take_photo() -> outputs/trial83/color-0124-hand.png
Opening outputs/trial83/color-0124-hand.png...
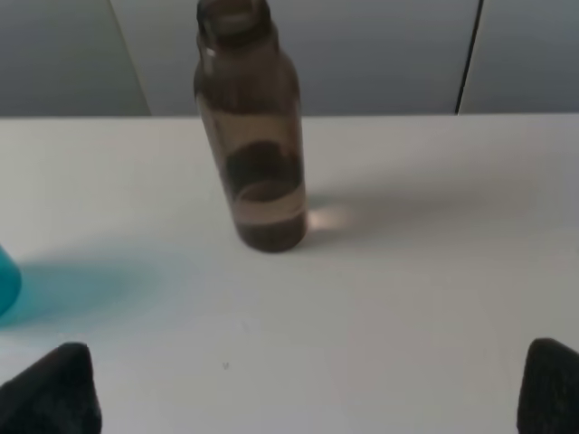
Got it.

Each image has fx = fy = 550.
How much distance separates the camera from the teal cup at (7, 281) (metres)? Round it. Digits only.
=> 0.43
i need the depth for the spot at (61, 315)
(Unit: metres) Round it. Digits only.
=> 0.44
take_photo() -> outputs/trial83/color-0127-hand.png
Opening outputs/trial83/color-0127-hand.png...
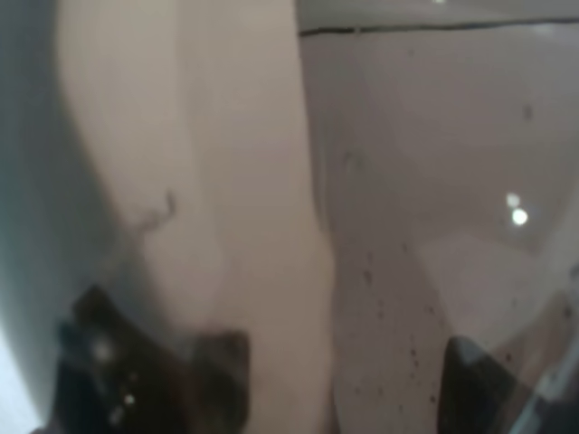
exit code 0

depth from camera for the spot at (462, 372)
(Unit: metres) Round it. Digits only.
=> 0.10
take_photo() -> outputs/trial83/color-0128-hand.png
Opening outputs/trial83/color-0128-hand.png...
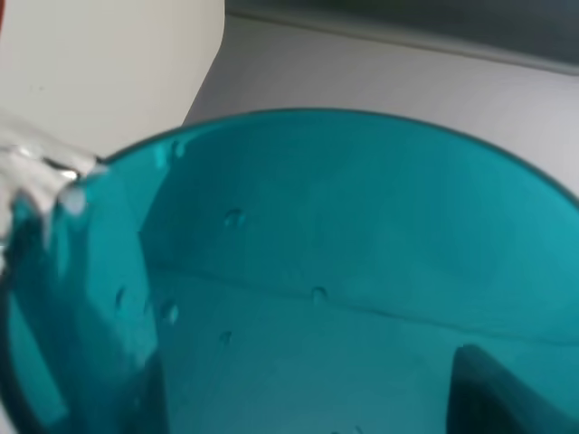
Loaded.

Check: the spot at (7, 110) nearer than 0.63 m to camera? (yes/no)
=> yes
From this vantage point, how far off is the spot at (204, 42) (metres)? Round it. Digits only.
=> 0.51
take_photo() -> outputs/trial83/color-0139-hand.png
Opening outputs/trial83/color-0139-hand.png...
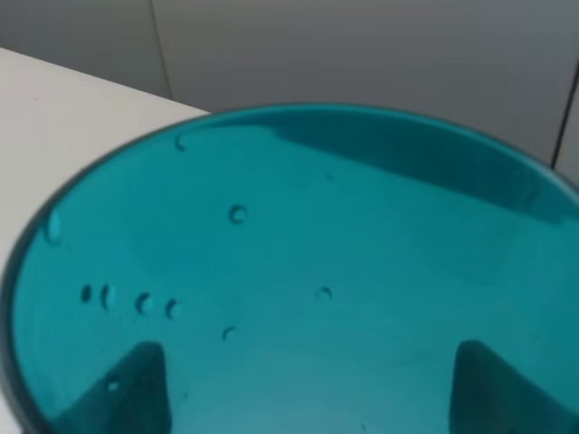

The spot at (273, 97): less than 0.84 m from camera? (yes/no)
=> yes
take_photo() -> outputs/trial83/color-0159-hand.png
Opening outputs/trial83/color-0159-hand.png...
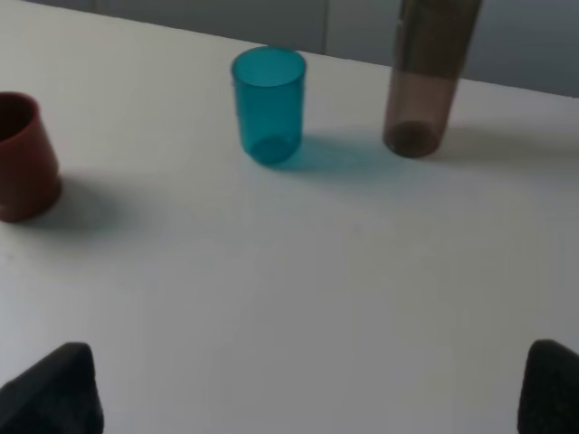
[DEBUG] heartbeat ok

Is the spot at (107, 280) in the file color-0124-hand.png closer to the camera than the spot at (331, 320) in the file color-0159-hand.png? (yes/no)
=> no
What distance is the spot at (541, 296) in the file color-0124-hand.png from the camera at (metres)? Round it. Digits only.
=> 0.44
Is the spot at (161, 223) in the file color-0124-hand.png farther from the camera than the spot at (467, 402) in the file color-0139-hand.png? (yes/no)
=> yes
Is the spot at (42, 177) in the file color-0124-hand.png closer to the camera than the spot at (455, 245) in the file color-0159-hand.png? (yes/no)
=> no
